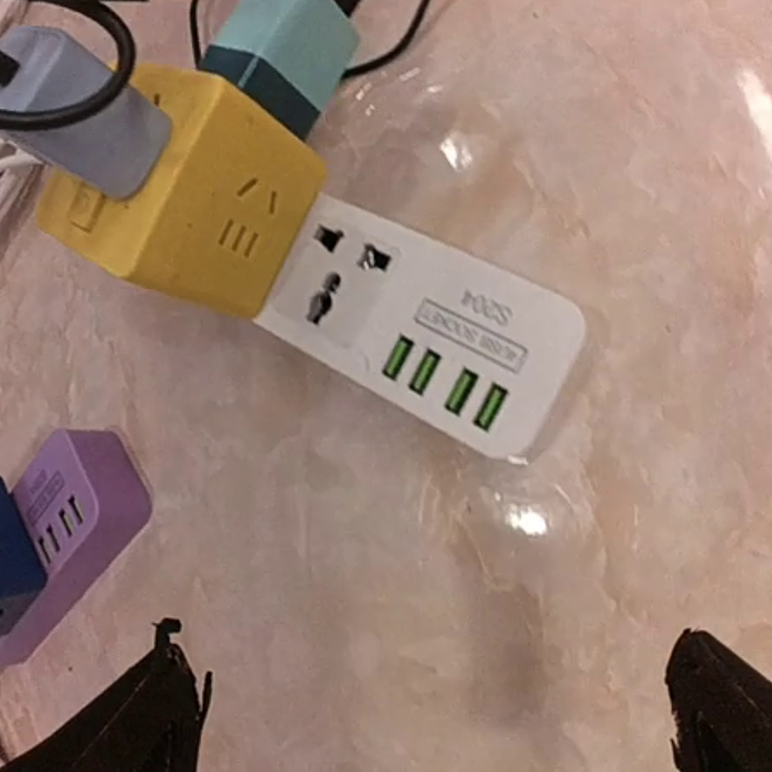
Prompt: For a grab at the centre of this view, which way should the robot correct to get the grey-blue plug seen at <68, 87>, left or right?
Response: left

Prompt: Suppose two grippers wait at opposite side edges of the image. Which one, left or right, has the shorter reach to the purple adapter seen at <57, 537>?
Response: left

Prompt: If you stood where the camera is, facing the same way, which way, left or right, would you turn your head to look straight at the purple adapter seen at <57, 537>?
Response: left

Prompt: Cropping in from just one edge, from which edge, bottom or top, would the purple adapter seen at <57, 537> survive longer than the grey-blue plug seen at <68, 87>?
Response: top

